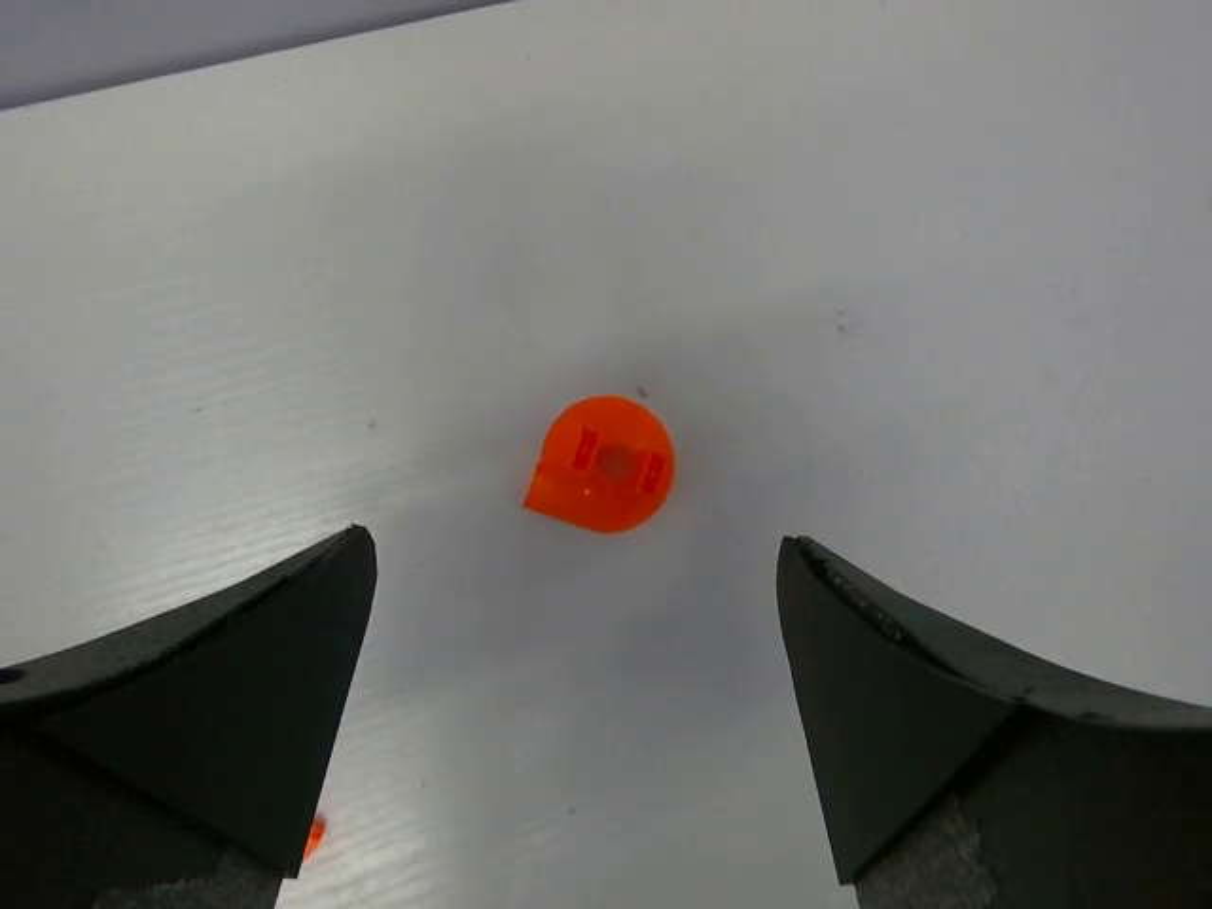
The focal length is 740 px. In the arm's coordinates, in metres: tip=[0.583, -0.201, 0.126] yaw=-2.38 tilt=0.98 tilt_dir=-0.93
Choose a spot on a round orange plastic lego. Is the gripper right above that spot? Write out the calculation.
Round orange plastic lego: at (605, 464)
Where the gripper would land: (531, 538)
Offset right in the picture ~ 0.023 m
Offset up in the picture ~ 0.025 m
Picture right, in the arm's axes = (cos(yaw), sin(yaw)) = (cos(-2.38), sin(-2.38)) = (-0.724, -0.690)
Picture up, in the arm's axes = (-sin(yaw), cos(yaw)) = (0.690, -0.724)
Move = offset right * picture right + offset up * picture up = 0.023 * (-0.724, -0.690) + 0.025 * (0.690, -0.724) = (0.001, -0.034) m
Target = tip + move = (0.583, -0.201) + (0.001, -0.034) = (0.584, -0.235) m
Distance to move = sqrt(0.001**2 + (-0.034)**2) = 0.034 m
Lined up (within 0.02 m)? 0.034 >= 0.02, so no
